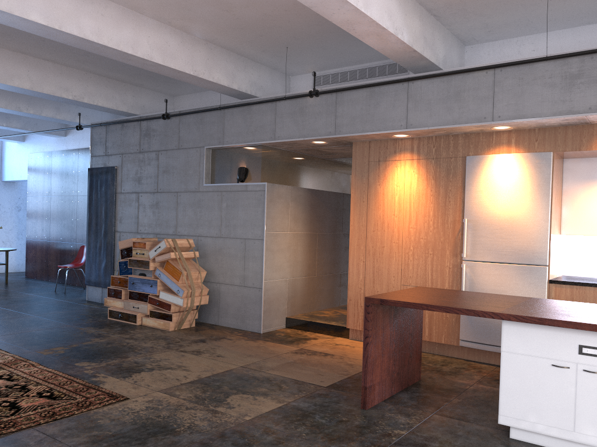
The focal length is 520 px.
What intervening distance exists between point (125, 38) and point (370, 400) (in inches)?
187

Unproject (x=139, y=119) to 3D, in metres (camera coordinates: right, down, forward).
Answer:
(-3.07, -1.96, 8.75)

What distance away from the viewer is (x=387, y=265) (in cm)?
675

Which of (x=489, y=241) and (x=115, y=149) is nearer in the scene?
(x=489, y=241)

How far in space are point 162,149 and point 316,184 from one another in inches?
103

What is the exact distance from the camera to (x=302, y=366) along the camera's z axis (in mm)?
5658

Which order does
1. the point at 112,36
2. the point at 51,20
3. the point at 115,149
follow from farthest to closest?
the point at 115,149 → the point at 112,36 → the point at 51,20

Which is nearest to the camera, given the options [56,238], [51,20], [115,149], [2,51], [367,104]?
[51,20]

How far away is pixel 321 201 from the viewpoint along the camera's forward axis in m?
8.45

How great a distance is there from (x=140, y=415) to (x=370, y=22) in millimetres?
3975

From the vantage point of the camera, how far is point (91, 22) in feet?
18.2

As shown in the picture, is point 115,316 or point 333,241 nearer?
point 115,316

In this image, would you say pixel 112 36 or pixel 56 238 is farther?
pixel 56 238

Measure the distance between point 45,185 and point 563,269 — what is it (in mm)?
11655

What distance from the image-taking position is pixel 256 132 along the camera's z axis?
7.41m

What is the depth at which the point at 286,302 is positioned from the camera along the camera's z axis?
7.78 m

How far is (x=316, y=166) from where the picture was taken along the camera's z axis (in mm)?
8635

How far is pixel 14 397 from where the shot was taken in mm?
4361

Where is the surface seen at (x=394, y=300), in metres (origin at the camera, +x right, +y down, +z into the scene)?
(0.61, 0.54, 4.26)

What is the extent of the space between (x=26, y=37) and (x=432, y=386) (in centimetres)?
682

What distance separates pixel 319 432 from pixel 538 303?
82.3 inches

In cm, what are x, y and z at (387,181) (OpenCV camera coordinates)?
(88, -69, 676)

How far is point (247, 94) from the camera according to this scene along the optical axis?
764cm
